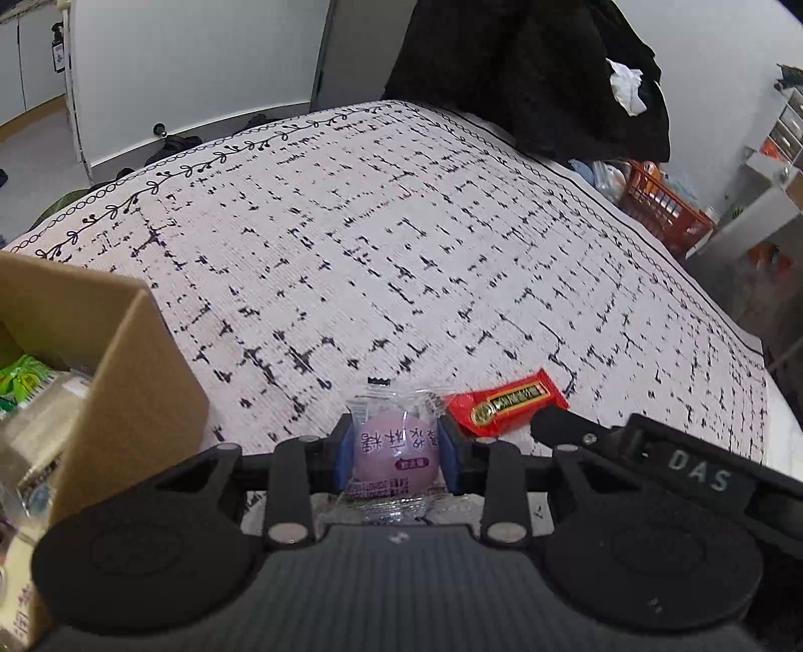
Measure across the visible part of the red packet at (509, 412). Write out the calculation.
Physical span: about 2.5 cm
Endpoints: (501, 385), (514, 428)
Span in pixels = sqrt((514 - 501)^2 + (428 - 385)^2) = 45 px
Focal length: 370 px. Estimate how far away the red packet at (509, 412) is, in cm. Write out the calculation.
Distance from the camera = focal length * physical span / span in pixels = 370 * 2.5 / 45 = 20.6 cm
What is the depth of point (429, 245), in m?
0.275
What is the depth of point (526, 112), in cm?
37.7
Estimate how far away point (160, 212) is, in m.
0.237
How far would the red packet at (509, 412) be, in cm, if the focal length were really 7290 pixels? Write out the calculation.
Distance from the camera = focal length * physical span / span in pixels = 7290 * 2.5 / 45 = 405.0 cm
